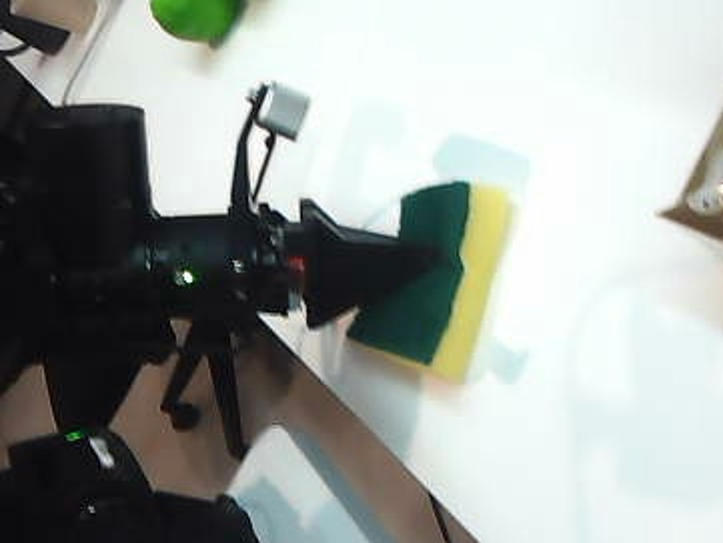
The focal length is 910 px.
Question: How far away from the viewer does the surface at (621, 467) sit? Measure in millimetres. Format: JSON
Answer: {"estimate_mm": 388}

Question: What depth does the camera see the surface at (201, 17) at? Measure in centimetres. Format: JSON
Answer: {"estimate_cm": 84.1}

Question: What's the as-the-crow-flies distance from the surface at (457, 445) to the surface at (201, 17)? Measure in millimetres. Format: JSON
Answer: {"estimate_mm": 536}

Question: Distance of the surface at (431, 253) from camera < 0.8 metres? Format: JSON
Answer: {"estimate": true}

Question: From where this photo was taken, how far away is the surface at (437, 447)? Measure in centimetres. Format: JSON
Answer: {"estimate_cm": 47.8}

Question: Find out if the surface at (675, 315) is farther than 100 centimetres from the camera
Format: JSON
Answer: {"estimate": false}

